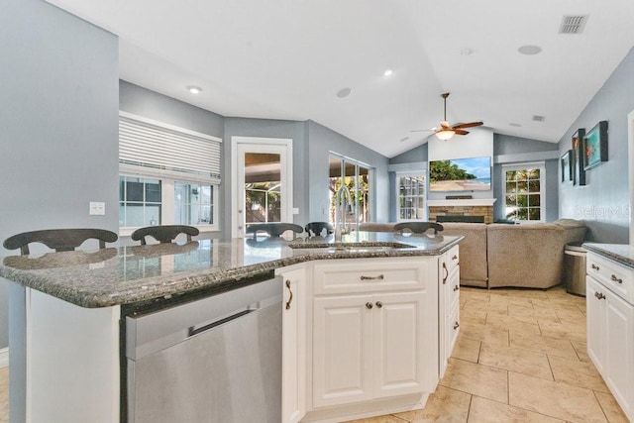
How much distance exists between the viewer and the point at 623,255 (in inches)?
66.1

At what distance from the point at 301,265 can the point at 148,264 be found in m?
0.63

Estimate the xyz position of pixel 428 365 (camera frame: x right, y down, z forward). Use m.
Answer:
(0.57, 0.79, 1.69)

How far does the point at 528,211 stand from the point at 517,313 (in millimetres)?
5644

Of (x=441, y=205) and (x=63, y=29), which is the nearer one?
(x=63, y=29)

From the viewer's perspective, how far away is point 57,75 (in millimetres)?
2531

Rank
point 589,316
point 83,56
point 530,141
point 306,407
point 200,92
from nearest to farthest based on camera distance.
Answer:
point 306,407
point 589,316
point 83,56
point 200,92
point 530,141

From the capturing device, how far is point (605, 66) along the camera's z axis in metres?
3.56

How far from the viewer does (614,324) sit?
172cm

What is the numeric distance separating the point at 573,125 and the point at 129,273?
23.5 feet

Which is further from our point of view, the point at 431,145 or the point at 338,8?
the point at 431,145

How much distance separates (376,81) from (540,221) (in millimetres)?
5640

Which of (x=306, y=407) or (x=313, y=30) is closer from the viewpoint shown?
(x=306, y=407)

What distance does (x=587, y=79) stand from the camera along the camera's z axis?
3.98 meters

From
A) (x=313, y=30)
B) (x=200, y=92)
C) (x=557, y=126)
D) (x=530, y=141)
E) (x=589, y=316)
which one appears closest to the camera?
(x=589, y=316)

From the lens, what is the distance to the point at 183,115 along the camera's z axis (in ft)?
14.6

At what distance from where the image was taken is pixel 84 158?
8.81 feet

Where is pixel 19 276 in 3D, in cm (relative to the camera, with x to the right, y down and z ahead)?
(-88, 19, 97)

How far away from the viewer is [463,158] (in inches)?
331

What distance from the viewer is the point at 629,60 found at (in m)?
3.12

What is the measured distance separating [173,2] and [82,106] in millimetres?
1118

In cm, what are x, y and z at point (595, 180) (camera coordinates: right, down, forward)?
(351, -39, 413)

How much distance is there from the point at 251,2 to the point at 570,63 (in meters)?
3.55
